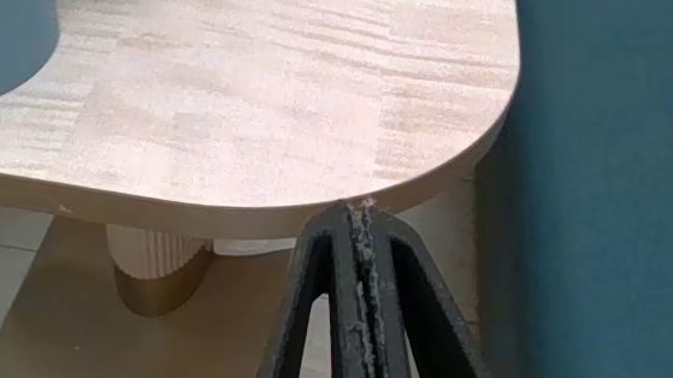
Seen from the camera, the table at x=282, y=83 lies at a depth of 14.3 in.
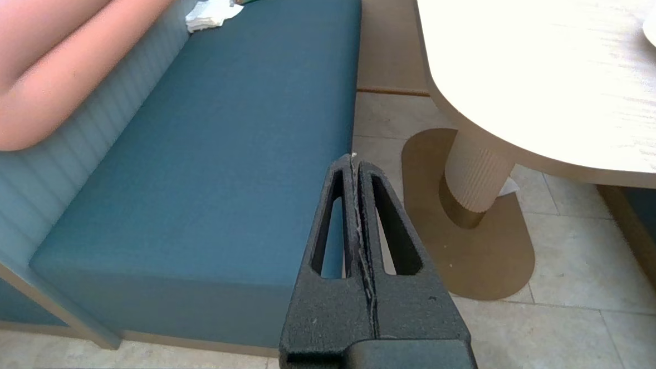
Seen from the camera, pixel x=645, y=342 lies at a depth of 40.3 in.
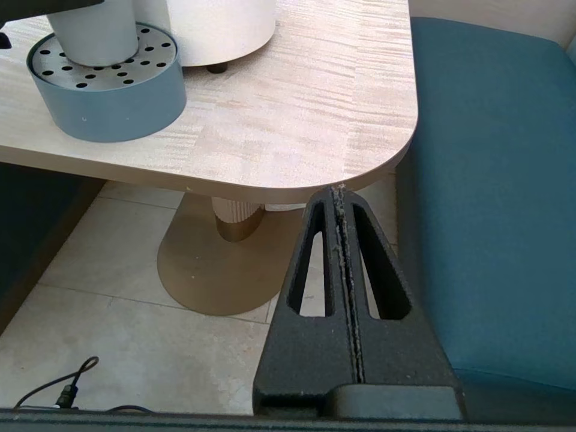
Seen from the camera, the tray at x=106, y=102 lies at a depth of 11.9 in.
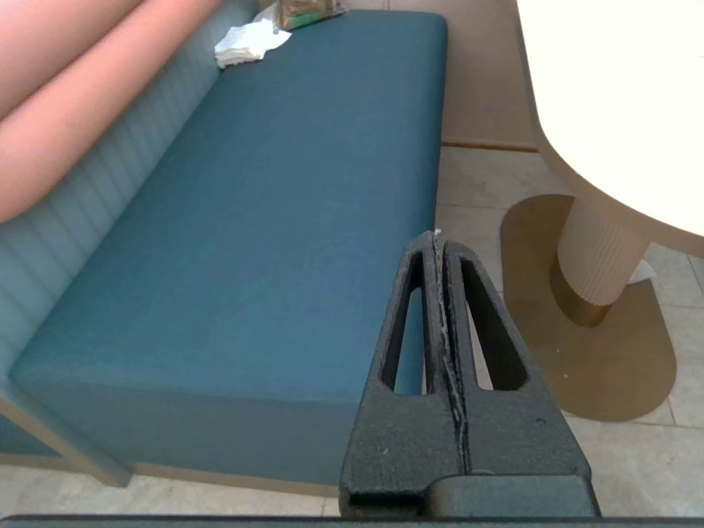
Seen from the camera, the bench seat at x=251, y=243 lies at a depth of 28.7 in.
